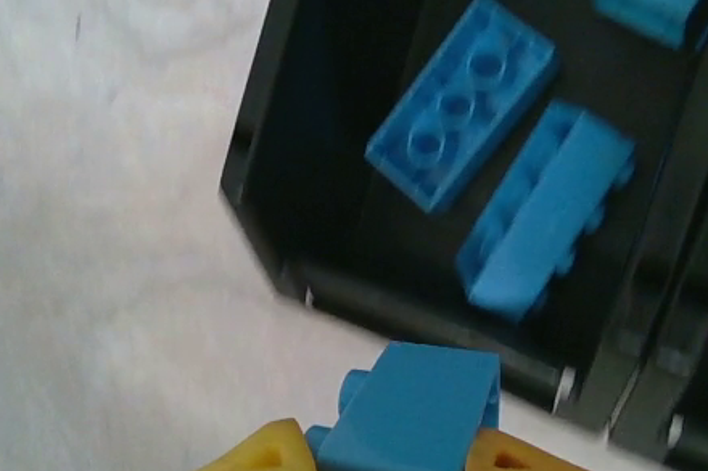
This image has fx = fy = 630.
To sit at the horizontal centre of the frame, the blue lego at [547, 200] should move left.
To sit at the horizontal centre of the frame, the blue brick at [494, 63] should move left.
the on-screen vertical direction for getting the blue brick at [494, 63] to the blue lego at [547, 200] is down
